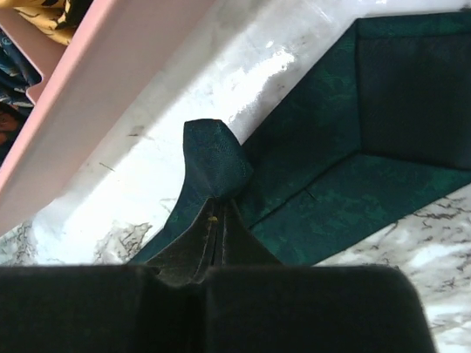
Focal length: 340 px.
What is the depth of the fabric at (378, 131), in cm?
15.0
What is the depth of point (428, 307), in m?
0.17
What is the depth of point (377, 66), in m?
0.14
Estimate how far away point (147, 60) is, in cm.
15.0
